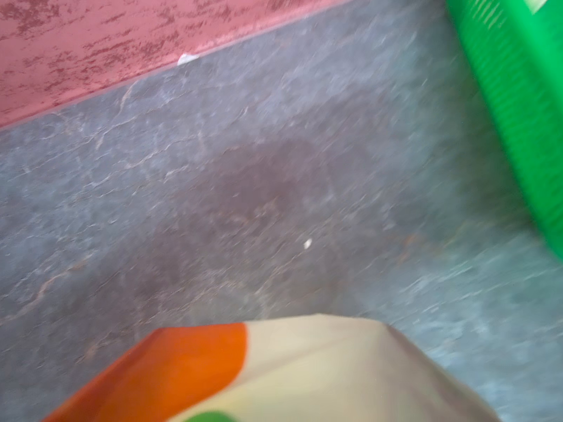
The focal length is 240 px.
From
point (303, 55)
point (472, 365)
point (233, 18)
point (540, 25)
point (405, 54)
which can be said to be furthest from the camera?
point (233, 18)

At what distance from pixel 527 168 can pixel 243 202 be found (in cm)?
25.5

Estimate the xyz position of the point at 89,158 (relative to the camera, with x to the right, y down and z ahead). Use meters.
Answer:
(-0.283, -0.073, 0.335)

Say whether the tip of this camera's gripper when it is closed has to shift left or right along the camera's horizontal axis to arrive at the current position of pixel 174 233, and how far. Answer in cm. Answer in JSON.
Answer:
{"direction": "left", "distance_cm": 12.3}

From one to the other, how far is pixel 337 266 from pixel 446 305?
0.094 m

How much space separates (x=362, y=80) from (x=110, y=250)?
0.365 meters

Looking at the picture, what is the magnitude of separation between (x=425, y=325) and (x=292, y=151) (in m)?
0.201

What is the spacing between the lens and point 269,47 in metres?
0.316

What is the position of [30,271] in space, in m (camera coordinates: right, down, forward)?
(-0.343, 0.078, 0.308)

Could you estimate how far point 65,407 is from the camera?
0.255 m

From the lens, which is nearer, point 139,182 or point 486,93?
point 486,93

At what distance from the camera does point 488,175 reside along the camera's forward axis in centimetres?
22.9

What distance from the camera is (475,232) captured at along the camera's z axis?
0.220 meters

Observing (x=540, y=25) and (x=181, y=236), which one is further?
(x=181, y=236)

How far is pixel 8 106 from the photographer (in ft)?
1.273

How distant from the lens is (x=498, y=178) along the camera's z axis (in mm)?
227

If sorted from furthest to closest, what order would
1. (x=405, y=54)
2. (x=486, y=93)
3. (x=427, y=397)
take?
(x=405, y=54)
(x=486, y=93)
(x=427, y=397)

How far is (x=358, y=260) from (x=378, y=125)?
5.43 inches

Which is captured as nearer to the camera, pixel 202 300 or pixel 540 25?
pixel 540 25

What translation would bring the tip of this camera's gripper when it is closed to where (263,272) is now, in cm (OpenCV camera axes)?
(-1.4, 1.1, 15.3)

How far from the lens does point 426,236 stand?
0.745 ft

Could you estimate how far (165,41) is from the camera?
0.337 metres

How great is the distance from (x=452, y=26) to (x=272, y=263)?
31.8 centimetres

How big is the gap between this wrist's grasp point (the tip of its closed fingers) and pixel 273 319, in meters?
0.150

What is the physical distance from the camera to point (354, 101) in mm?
273

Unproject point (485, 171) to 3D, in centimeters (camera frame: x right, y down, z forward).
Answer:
(19.0, -3.5, 23.0)

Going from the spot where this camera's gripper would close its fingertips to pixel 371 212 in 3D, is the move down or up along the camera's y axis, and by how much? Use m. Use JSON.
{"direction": "up", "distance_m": 0.047}
